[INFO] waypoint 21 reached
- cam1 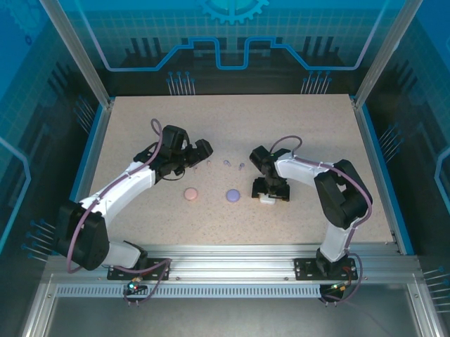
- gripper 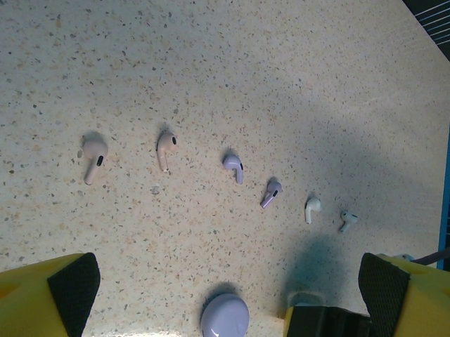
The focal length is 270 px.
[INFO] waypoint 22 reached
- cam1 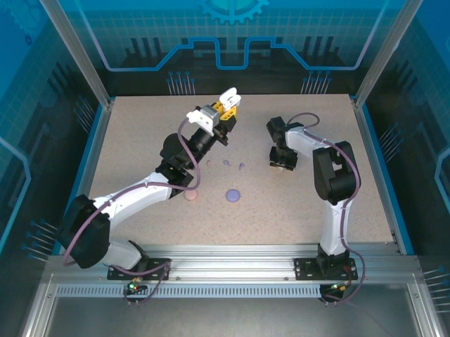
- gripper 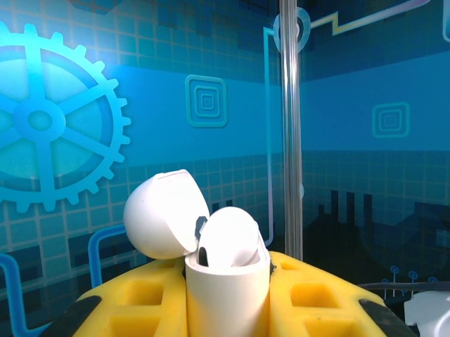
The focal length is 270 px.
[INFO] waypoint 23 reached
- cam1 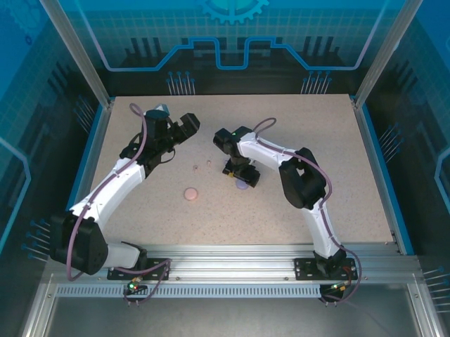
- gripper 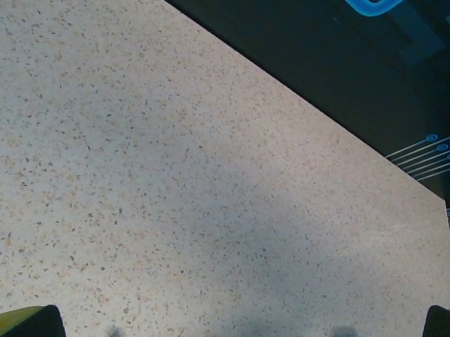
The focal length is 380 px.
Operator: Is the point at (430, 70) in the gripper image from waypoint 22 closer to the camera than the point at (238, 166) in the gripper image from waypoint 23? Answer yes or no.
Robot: No
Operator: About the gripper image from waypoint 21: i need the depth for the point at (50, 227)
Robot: 18.7 cm
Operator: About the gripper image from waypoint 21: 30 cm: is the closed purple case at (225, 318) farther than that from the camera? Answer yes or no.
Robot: No
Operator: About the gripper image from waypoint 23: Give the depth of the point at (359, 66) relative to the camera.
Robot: 51.1 cm
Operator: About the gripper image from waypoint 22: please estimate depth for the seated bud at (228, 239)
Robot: 6.8 cm
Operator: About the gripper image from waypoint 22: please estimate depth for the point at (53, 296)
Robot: 44.9 cm
